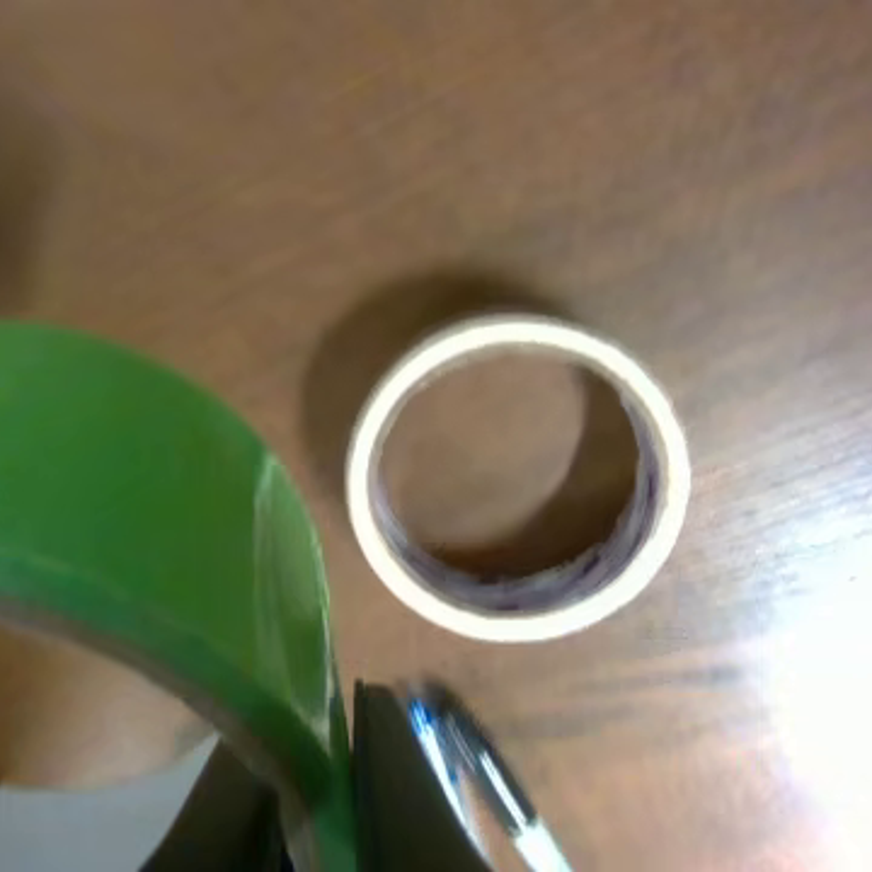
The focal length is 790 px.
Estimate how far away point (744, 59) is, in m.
0.201
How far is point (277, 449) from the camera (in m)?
0.245
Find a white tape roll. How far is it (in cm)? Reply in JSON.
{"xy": [536, 606], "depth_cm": 22.6}
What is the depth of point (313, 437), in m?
0.242
